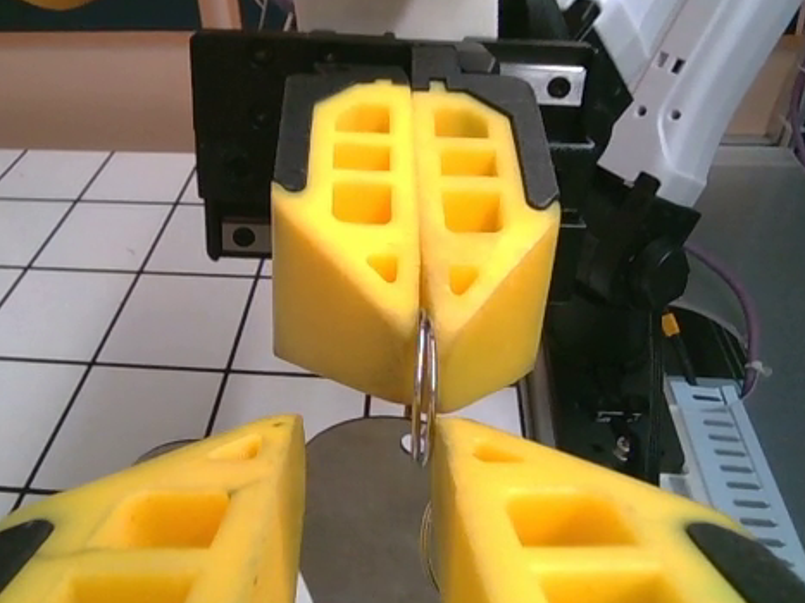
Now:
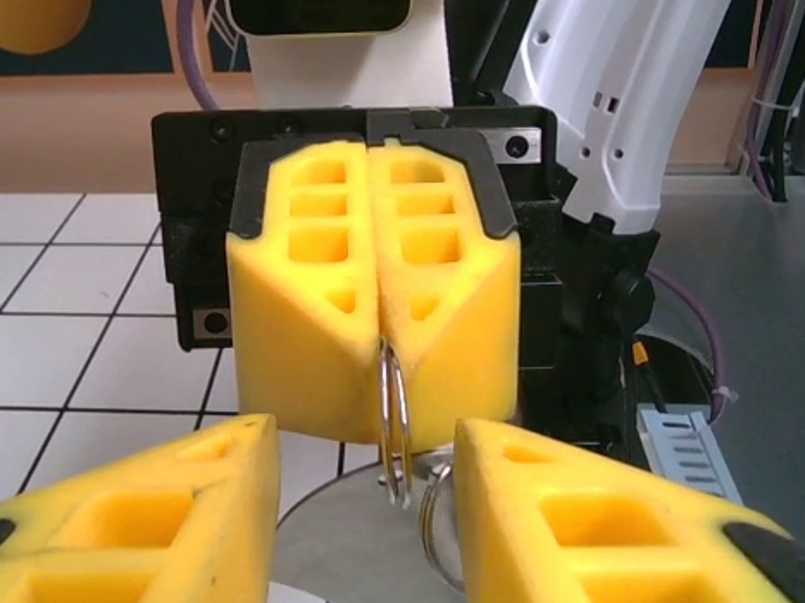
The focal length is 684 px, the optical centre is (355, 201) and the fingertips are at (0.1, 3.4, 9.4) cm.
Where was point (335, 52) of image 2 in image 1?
out of view
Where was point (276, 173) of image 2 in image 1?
[320, 116]
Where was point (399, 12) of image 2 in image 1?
out of view
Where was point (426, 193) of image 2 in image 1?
[470, 150]
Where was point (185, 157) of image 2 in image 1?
[222, 78]
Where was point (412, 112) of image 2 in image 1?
[459, 52]
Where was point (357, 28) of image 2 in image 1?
out of view
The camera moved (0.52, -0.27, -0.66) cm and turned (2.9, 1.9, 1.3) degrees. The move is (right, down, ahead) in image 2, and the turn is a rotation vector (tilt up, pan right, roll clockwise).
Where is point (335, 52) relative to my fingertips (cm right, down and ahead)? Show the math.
In image 1: out of view, so can't triangulate
Estimated depth ≈ 16.9 cm
Right of the camera = (x - centre x) · depth / focal length = (335 - 355) · 16.9 / 684 = -0.5 cm
Down from the camera = (y - centre y) · depth / focal length = (52 - 201) · 16.9 / 684 = -3.7 cm
Offset = (right, down, depth) - fingertips = (-0.5, -3.7, 16.9) - (0.1, 3.4, 9.4) = (-0.6, -7.1, 7.5) cm
If I closed now, would that point be between the fingertips? no
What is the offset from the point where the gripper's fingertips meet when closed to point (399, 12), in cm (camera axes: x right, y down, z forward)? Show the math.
In image 1: out of view, so can't triangulate
Estimated depth ≈ 15.4 cm
Right of the camera = (x - centre x) · depth / focal length = (399 - 355) · 15.4 / 684 = 1.0 cm
Down from the camera = (y - centre y) · depth / focal length = (12 - 201) · 15.4 / 684 = -4.3 cm
Offset = (right, down, depth) - fingertips = (1.0, -4.3, 15.4) - (0.1, 3.4, 9.4) = (0.9, -7.7, 6.0) cm
If I closed now, would that point be between the fingertips? no
